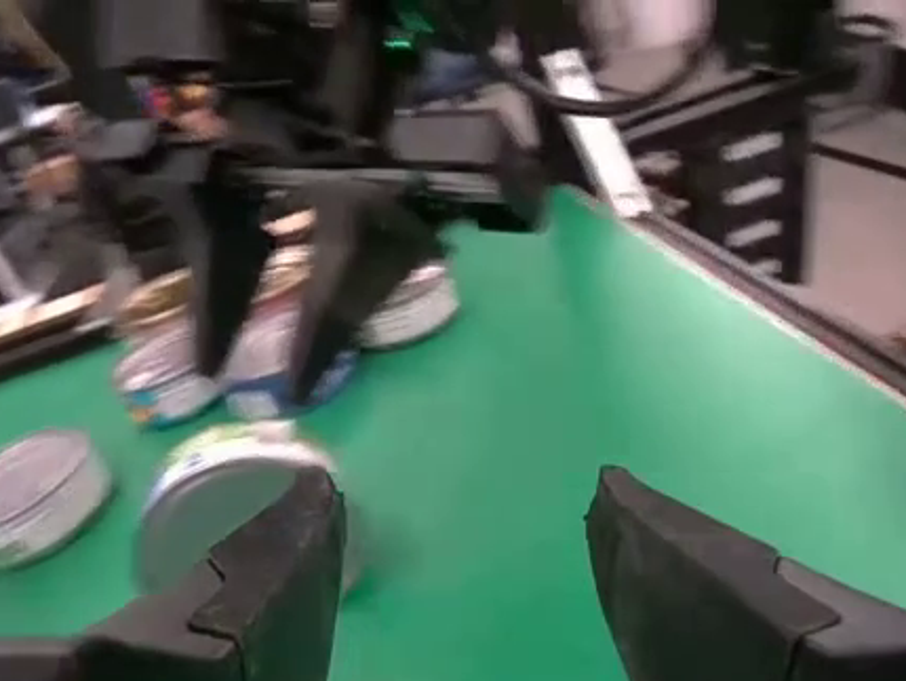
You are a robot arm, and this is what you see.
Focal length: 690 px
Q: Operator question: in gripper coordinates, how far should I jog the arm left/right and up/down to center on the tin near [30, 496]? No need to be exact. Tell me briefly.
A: Go 21 cm to the left and 12 cm down.
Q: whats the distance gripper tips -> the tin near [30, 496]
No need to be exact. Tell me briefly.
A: The fingertips are 32 cm from the tin near [30, 496].
